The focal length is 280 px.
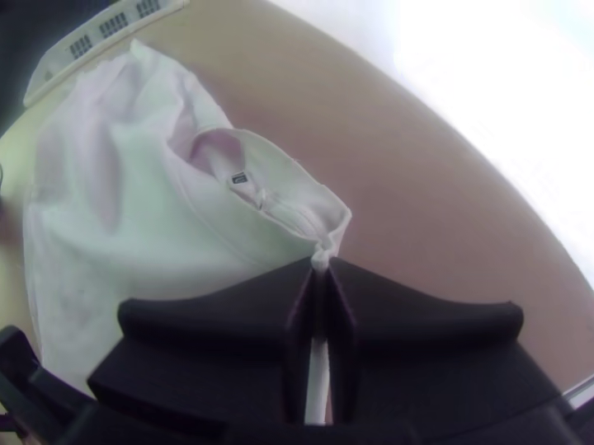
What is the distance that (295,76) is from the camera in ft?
1.065

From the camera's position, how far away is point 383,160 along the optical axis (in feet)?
0.883

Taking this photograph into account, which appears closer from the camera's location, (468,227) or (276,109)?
(468,227)

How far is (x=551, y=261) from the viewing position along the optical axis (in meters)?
0.210

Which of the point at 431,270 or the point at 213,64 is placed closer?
the point at 431,270

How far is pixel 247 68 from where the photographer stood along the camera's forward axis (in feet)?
1.107

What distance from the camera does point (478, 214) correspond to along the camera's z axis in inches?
9.42

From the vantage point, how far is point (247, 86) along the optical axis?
32.2 centimetres

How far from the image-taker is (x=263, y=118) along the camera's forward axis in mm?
299

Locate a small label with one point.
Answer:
[238,177]

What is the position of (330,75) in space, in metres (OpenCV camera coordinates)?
(0.040, -0.185, 0.322)

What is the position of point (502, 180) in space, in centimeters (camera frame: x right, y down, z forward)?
(22.5, -4.0, 25.0)

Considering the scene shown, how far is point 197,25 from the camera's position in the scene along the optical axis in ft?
1.335

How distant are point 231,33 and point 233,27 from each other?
20 mm

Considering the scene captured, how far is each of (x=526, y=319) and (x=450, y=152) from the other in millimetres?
197

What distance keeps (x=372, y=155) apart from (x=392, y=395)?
26.3 cm

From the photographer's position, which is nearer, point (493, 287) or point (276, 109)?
point (493, 287)

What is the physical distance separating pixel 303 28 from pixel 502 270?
0.434 metres
